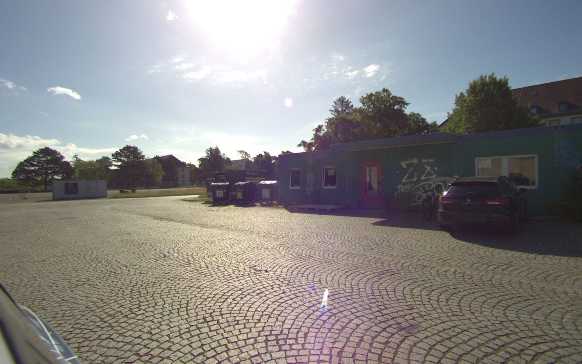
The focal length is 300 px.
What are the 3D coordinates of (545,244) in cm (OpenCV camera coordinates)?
(547, 131, 639)

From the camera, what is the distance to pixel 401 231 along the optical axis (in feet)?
27.4

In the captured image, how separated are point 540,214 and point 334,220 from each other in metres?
6.84

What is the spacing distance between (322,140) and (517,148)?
30583 mm

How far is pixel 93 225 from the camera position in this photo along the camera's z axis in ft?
39.2

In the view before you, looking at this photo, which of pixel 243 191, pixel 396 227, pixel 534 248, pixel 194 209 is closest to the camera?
pixel 534 248

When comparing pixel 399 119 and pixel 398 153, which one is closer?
pixel 398 153

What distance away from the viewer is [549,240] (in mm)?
6689

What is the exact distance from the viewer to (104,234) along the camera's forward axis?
9.29 metres

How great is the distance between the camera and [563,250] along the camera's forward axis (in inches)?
233

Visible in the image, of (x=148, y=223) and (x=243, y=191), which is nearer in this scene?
(x=148, y=223)

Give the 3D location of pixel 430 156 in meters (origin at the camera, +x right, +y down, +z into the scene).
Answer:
(5.97, -0.98, 12.52)

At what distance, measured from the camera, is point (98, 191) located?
4340 centimetres

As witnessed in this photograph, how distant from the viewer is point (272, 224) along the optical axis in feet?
35.5

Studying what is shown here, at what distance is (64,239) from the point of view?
335 inches

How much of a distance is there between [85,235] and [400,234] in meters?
9.22

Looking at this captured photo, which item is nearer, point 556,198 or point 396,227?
point 396,227

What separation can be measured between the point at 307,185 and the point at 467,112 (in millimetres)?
25270

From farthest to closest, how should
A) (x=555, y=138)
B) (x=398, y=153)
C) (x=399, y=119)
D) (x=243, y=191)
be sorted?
1. (x=399, y=119)
2. (x=243, y=191)
3. (x=398, y=153)
4. (x=555, y=138)

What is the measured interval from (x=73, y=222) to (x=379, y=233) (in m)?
12.5

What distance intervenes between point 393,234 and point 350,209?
6.76m

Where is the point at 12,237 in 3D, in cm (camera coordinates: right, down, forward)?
(-845, 171, 933)

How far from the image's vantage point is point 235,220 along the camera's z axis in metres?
12.5
